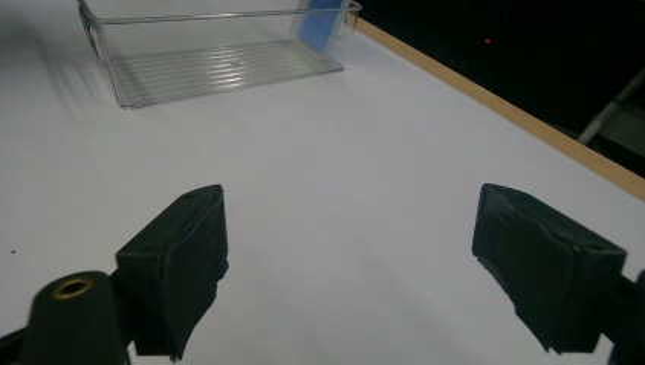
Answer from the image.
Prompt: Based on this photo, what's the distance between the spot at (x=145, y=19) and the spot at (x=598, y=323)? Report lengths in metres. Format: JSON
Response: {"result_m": 0.300}

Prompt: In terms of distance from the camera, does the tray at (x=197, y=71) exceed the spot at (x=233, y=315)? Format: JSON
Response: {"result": true}

